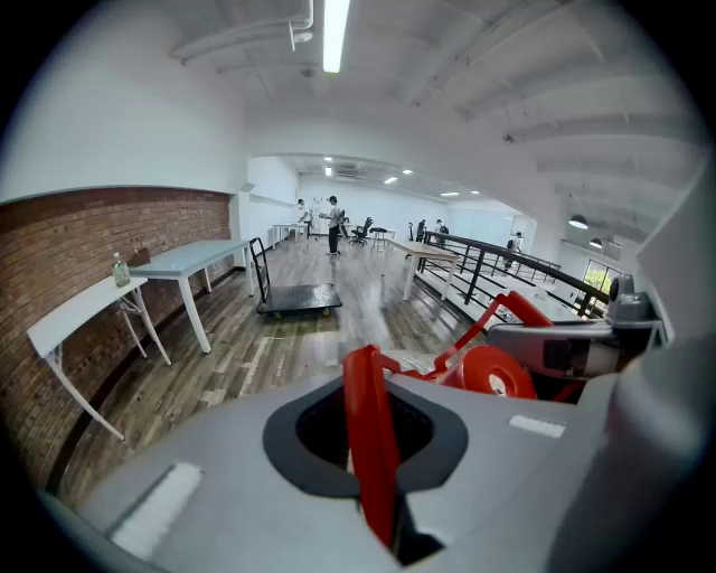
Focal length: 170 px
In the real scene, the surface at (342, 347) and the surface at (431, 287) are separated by 2.27 metres, point to point.
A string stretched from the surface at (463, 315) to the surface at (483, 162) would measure 2.90 metres.
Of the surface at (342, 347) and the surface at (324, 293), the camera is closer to the surface at (342, 347).
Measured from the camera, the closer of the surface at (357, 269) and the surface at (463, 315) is the surface at (463, 315).
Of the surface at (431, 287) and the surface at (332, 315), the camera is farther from the surface at (431, 287).
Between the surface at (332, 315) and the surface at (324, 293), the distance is 0.32 metres.
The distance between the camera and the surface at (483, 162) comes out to 2.30 metres.
